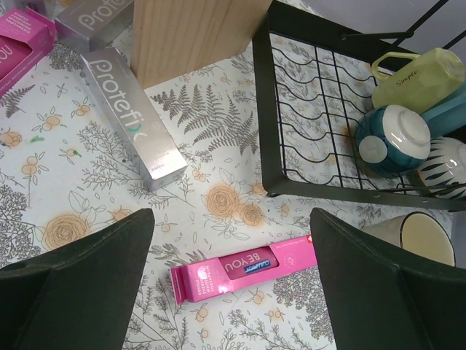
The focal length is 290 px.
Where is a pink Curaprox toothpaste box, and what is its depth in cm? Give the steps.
Location: (199, 281)
Endpoints: (239, 252), (247, 287)
Apparent size = √((247 − 239)² + (287 − 252)²) = 36 px
Real size ≈ 3.8 cm
Depth = focal length × real size / apparent size = 290 × 3.8 / 36 = 30.6 cm
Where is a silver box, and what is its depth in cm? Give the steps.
Location: (125, 103)
Endpoints: (95, 52), (170, 182)
Apparent size = √((170 − 95)² + (182 − 52)²) = 150 px
Real size ≈ 17.1 cm
Depth = focal length × real size / apparent size = 290 × 17.1 / 150 = 33.1 cm
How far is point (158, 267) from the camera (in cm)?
30.2
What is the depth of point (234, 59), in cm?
44.7
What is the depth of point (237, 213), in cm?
35.7
